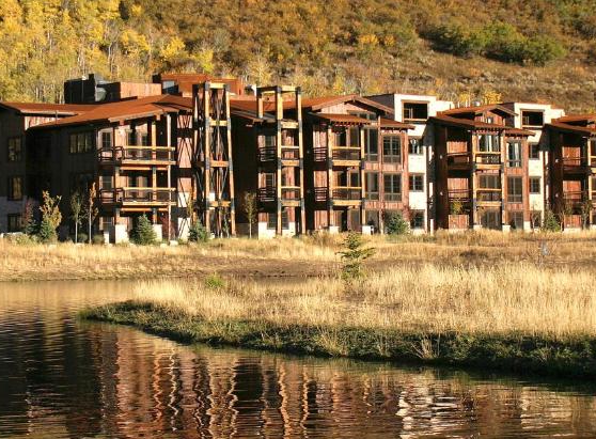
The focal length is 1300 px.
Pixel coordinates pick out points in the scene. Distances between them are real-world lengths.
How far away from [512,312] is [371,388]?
6.16 meters

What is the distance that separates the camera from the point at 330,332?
31.5 meters

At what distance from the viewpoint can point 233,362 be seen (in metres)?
29.9

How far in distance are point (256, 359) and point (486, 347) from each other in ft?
18.0

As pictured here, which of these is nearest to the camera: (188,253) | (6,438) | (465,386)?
(6,438)

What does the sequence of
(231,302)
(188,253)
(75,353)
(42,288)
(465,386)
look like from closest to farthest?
(465,386)
(75,353)
(231,302)
(42,288)
(188,253)

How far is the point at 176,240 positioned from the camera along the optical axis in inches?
3076

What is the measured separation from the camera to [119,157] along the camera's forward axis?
3092 inches

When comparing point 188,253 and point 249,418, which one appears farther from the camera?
point 188,253

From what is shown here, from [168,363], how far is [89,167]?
5130 centimetres

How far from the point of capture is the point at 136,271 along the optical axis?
60.7 meters

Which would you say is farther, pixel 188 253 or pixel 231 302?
pixel 188 253

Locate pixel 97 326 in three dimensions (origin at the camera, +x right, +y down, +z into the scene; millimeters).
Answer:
(-5815, 3097, 37959)

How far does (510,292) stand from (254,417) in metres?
12.0

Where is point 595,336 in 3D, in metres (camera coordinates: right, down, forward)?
(6.14, 2.42, 26.99)

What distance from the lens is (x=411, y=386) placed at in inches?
1010

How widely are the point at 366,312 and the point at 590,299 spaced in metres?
5.99

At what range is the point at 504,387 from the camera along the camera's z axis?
990 inches

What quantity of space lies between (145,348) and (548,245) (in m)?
38.4

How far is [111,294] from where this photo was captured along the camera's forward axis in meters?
50.4

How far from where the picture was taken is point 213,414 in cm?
2299

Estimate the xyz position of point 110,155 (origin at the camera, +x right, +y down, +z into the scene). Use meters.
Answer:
(-11.40, -3.90, 79.04)

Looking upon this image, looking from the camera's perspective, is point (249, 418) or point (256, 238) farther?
point (256, 238)
